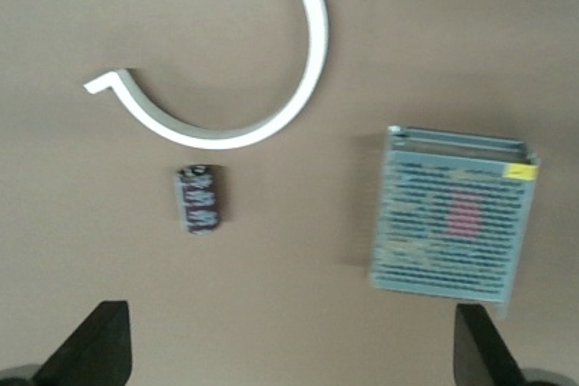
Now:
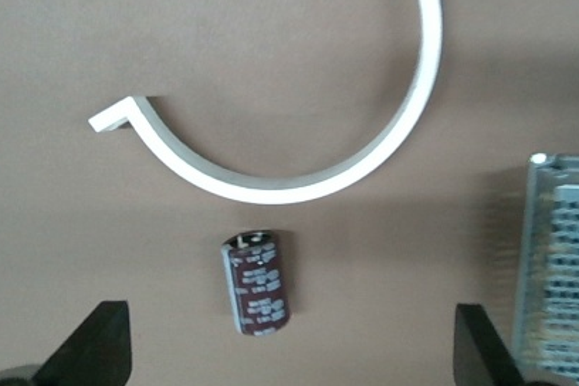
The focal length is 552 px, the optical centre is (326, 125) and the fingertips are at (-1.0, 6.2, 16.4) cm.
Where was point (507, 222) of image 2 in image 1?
[370, 169]
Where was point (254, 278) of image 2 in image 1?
[196, 197]
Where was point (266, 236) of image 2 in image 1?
[206, 169]
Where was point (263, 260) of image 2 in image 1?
[202, 185]
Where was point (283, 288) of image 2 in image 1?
[216, 204]
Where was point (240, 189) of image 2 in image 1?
[189, 138]
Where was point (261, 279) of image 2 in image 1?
[200, 198]
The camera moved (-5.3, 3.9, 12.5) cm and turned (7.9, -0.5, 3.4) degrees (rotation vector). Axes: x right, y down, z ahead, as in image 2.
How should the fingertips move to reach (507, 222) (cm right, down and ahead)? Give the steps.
Same point in image 1: (370, 169)
Lens distortion: small
Without the rotation = (370, 169) rotated by (-7.9, 0.5, -3.4) degrees = (381, 244)
Disparity in x = 381 - 507 = -126 px
Pixels from centre = 381 - 326 = 55 px
Depth = (focal length * move right - pixels from centre * move ahead) / disparity = (552 * (-5.3) - 55 * 12.5) / (-126) = (-2925.6 - 687.5) / (-126) = -3613.1 / (-126) = 28.7 cm
Right of the camera = (x - centre x) * depth / focal length = (507 - 326) * 28.7 / 552 = 9.4 cm
Down from the camera = (y - centre y) * depth / focal length = (222 - 125) * 28.7 / 552 = 5.0 cm
From the fingertips = (right, down, depth) - fingertips = (9.4, 5.0, 28.7) - (-1.0, 6.2, 16.4) = (10.4, -1.2, 12.3) cm
Between the fingers? no
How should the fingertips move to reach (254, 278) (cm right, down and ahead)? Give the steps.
Same point in image 1: (196, 197)
Lens distortion: small
Without the rotation = (196, 197) rotated by (-7.9, 0.5, -3.4) degrees = (204, 284)
Disparity in x = 204 - 254 = -50 px
Pixels from centre = 204 - 326 = -122 px
Depth = (focal length * move right - pixels from centre * move ahead) / disparity = (552 * (-5.3) - (-122) * 12.5) / (-50) = (-2925.6 - (-1525)) / (-50) = -1400.6 / (-50) = 28.0 cm
Right of the camera = (x - centre x) * depth / focal length = (254 - 326) * 28.0 / 552 = -3.7 cm
Down from the camera = (y - centre y) * depth / focal length = (278 - 125) * 28.0 / 552 = 7.8 cm
From the fingertips = (right, down, depth) - fingertips = (-3.7, 7.8, 28.0) - (-1.0, 6.2, 16.4) = (-2.7, 1.6, 11.6) cm
Between the fingers? no
